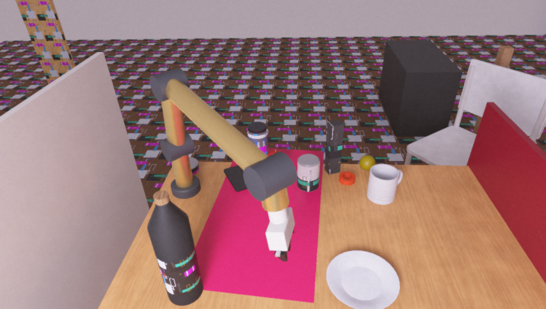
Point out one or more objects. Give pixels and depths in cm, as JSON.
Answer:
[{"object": "ball", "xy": [367, 162], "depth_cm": 127.0}, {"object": "can", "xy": [308, 172], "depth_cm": 116.5}, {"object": "box", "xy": [333, 147], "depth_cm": 123.0}]

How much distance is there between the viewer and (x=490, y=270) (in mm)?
929

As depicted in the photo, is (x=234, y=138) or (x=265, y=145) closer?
(x=234, y=138)

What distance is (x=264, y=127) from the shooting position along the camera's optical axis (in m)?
1.309

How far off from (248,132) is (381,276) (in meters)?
0.670

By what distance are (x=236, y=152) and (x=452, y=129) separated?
1.685m

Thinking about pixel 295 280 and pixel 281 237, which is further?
pixel 295 280

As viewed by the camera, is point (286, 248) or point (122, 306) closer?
point (286, 248)

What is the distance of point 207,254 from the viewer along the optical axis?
1.002 metres

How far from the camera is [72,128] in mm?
1028

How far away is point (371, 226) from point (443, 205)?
0.263 m

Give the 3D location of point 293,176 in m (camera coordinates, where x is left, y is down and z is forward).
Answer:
(-0.041, 0.044, 0.720)

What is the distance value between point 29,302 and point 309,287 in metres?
0.682

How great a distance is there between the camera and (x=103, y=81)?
1189mm

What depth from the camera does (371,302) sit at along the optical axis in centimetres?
85.2

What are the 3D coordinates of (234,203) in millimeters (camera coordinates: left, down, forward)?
(125, 159, 1179)

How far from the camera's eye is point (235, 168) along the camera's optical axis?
1328 mm

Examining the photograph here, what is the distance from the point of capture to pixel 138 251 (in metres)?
1.020
